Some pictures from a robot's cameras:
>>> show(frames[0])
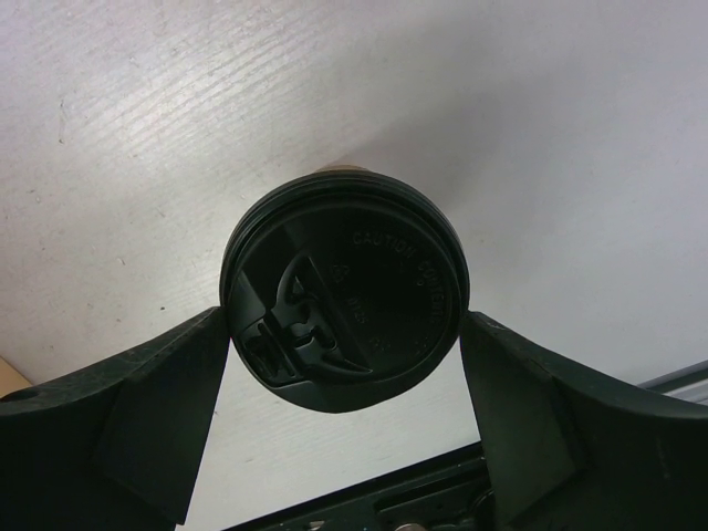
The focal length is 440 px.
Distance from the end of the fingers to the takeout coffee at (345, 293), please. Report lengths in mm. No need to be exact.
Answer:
Roughly 12 mm
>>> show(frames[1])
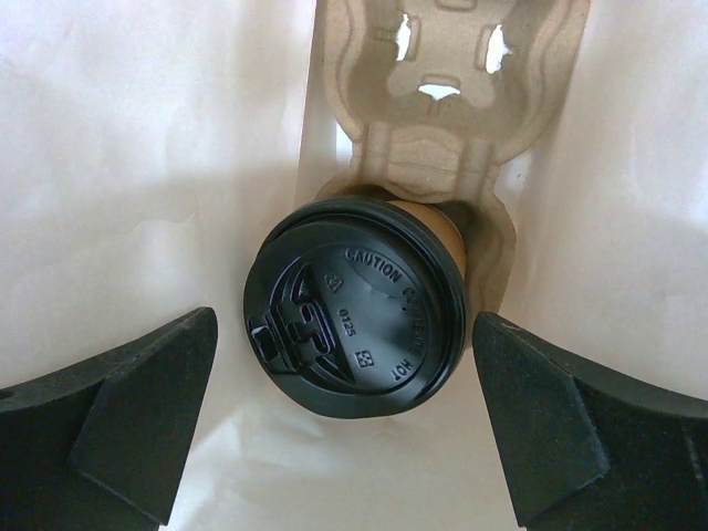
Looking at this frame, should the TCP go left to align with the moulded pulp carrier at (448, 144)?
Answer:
No
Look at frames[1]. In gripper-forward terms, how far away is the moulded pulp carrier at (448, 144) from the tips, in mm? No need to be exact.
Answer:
Roughly 54 mm
